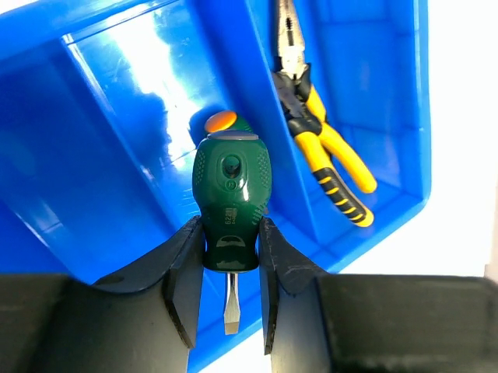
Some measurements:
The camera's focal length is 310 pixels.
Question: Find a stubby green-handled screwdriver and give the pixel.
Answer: (231, 194)

